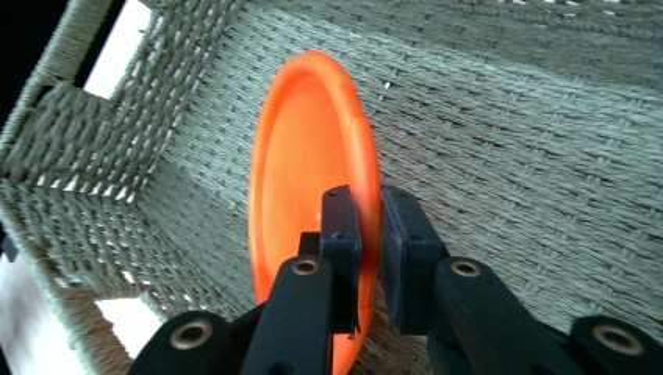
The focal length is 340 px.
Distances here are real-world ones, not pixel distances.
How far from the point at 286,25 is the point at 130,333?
1.006 ft

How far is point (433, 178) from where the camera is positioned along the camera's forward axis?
20.2 cm

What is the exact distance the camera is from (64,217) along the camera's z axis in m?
0.238

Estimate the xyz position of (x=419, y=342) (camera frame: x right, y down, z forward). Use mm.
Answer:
(49, 85, 186)

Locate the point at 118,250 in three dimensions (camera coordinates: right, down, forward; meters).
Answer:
(-0.148, 0.044, 0.235)

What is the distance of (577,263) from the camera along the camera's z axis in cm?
16.2

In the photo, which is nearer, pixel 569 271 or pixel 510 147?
pixel 569 271

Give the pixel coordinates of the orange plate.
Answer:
[301, 157]

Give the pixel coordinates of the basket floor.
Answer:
[515, 141]

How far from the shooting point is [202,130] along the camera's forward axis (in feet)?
1.014

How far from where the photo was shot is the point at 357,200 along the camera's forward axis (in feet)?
0.301

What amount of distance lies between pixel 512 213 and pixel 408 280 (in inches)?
5.28

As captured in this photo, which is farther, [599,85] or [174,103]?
[174,103]

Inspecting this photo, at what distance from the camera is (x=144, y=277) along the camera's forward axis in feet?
0.720

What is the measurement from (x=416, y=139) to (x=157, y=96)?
0.229m

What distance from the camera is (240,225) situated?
0.868ft

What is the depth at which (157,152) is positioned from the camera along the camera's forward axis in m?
0.322

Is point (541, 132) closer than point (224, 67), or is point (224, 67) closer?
point (541, 132)

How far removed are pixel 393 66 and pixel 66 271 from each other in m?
0.230
